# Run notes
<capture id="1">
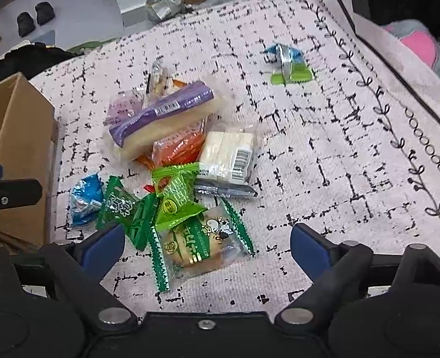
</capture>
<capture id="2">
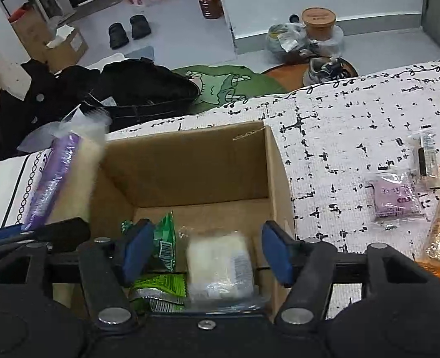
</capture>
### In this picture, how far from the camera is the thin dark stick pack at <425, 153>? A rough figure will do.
0.25 meters

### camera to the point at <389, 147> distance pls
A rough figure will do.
0.28 meters

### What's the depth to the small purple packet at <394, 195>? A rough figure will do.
0.24 meters

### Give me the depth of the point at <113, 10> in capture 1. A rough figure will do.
1.40 meters

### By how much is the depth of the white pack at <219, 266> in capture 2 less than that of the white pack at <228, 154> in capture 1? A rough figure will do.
0.05 meters

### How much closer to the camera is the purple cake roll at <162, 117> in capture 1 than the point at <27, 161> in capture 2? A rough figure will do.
0.15 meters

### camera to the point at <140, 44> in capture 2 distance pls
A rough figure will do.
1.59 meters

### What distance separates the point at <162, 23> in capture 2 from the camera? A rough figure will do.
1.68 meters

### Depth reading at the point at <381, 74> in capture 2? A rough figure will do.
0.35 meters

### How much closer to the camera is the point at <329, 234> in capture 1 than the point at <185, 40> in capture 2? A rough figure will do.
1.23 meters

